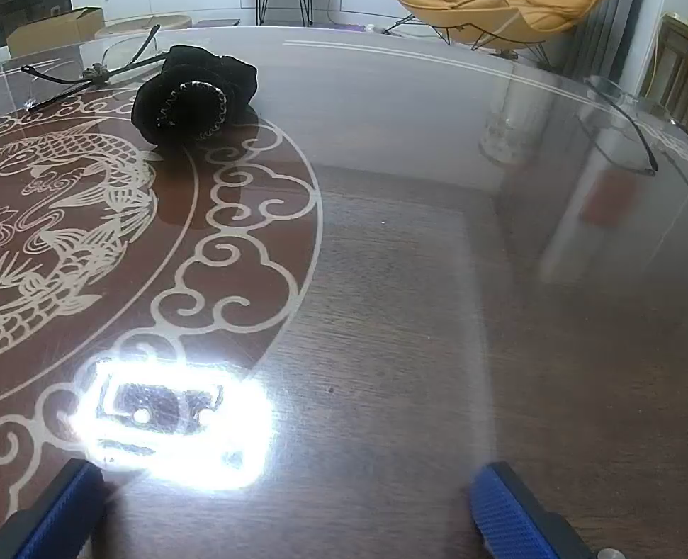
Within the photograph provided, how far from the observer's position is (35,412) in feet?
0.353

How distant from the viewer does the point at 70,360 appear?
0.123 m

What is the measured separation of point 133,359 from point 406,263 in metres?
0.105

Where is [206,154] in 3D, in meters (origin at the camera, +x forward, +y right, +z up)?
(0.213, -0.069, 0.066)

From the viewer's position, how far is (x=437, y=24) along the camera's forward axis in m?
1.537

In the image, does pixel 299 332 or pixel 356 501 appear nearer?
pixel 356 501

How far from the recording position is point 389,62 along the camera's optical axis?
13.65 inches

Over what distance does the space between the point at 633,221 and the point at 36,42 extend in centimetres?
319.2

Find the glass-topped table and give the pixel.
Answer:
(419,292)

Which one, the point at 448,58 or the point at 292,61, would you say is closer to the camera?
the point at 292,61

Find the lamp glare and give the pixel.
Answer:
(171,412)

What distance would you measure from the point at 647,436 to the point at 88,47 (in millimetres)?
573

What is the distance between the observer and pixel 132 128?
233 mm

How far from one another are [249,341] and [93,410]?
0.054 m

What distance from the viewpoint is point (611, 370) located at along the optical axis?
0.473ft

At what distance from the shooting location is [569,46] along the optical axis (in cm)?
199.0

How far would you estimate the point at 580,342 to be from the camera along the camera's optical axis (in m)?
0.152

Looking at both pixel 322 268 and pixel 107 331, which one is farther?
pixel 322 268

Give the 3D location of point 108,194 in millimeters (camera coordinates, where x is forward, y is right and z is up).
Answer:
(186, -111, 44)
